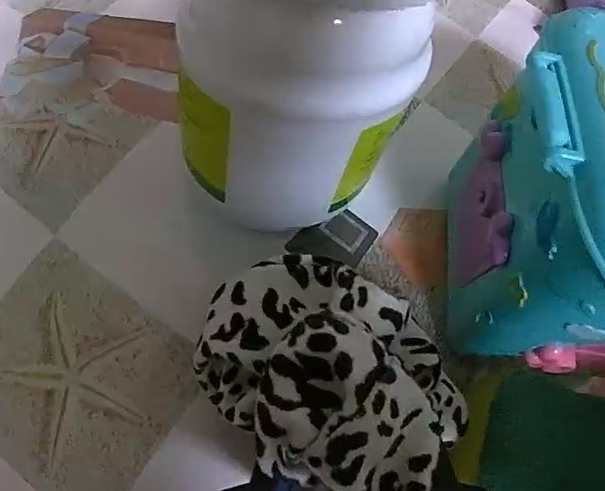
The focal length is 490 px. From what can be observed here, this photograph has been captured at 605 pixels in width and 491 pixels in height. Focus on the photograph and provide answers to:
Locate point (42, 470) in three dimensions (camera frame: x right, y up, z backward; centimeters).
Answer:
(-7.3, -5.8, -11.1)

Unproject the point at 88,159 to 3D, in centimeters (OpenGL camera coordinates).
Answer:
(-7.1, 3.0, -15.2)

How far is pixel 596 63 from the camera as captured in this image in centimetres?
8.2

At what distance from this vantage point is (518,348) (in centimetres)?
11.2

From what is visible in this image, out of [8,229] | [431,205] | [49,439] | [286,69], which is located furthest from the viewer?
[431,205]

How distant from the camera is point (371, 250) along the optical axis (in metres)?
0.15

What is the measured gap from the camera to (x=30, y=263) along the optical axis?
0.14 meters

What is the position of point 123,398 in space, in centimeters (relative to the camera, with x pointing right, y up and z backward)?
(-4.9, -4.0, -12.3)

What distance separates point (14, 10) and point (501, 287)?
226 mm

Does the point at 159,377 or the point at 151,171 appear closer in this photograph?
the point at 159,377

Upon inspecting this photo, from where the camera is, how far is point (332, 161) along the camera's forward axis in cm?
11.0

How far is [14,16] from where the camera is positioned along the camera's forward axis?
0.580 feet

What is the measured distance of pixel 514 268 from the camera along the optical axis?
10.0 centimetres

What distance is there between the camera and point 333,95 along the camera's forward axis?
92 mm

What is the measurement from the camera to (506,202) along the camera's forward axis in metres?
0.11

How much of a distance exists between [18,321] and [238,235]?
0.07 metres

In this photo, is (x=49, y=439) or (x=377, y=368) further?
(x=49, y=439)

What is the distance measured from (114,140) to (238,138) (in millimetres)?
71

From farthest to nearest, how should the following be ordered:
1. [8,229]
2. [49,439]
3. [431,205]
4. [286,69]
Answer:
[431,205], [8,229], [49,439], [286,69]

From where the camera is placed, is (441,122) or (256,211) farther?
(441,122)

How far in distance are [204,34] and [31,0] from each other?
6.26 inches

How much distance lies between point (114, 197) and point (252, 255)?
48mm
